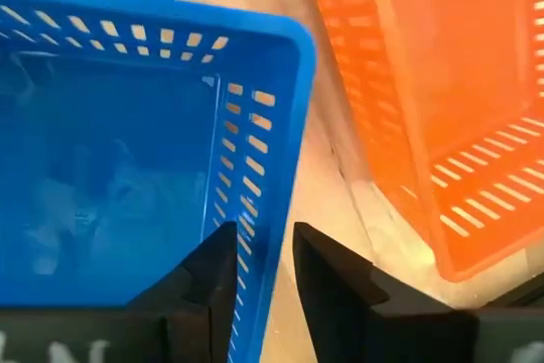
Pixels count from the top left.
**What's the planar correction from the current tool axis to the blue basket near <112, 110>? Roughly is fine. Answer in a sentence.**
The in-plane displacement from the gripper axis to the blue basket near <112, 110> amounts to 60 millimeters to the left and 37 millimeters up.

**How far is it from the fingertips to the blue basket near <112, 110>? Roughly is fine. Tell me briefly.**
78 millimeters away.

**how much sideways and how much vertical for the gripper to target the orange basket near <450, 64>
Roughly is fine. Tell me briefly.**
Approximately 86 millimeters to the right and 54 millimeters up.

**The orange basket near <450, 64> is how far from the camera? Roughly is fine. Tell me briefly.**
Close to 148 millimeters.

